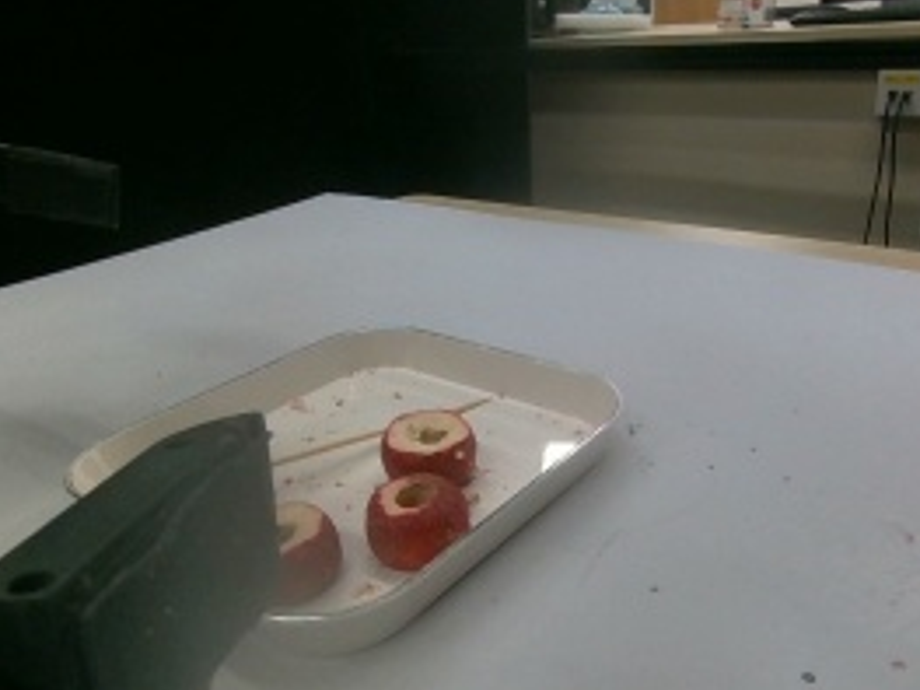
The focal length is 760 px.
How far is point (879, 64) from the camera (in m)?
1.334
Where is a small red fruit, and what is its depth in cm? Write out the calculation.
Location: (418, 520)
Edges: (369, 521), (466, 521)
Apparent size = 466 - 369 = 97 px
True size ≈ 2.7 cm
Distance = focal length * true size / apparent size = 760 * 2.7 / 97 = 21.2 cm
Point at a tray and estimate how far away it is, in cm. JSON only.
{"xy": [365, 376], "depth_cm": 33.6}
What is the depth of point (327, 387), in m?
0.329
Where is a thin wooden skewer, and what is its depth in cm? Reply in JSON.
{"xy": [351, 439], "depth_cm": 28.4}
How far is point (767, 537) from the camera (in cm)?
22.2
